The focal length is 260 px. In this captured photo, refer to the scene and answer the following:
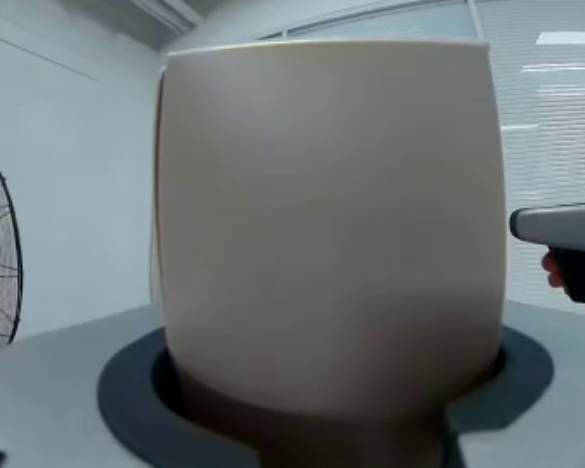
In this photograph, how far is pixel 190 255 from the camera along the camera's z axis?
64mm

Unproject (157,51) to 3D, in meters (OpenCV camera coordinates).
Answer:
(-1.373, -1.637, 1.994)

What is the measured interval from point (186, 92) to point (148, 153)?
7.937ft

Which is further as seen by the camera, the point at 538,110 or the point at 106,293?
the point at 106,293

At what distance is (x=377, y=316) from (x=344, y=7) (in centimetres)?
180.0

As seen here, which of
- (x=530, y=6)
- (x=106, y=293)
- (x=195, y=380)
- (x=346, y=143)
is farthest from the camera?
(x=106, y=293)

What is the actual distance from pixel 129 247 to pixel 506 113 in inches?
102.28

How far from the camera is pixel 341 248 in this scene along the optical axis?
5.8 centimetres

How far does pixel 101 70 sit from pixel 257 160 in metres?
2.51

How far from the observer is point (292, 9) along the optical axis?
1.35m

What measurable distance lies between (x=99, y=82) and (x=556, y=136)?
9.820 ft

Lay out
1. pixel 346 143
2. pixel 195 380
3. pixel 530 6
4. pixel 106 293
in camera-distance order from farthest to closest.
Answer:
pixel 106 293 > pixel 530 6 > pixel 195 380 > pixel 346 143

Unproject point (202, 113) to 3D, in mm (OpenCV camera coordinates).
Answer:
(-22, -27, 55)

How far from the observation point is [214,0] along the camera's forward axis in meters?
1.70

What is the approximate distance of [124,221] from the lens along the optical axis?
193.6cm

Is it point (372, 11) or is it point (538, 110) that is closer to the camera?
point (538, 110)

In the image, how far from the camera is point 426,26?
986 millimetres

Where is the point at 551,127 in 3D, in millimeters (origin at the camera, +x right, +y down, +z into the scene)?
(1195, -417, 793)

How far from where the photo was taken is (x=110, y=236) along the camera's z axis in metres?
1.85

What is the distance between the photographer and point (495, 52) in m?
0.85

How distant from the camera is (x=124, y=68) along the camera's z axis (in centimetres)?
177.3

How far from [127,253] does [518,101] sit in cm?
270.3
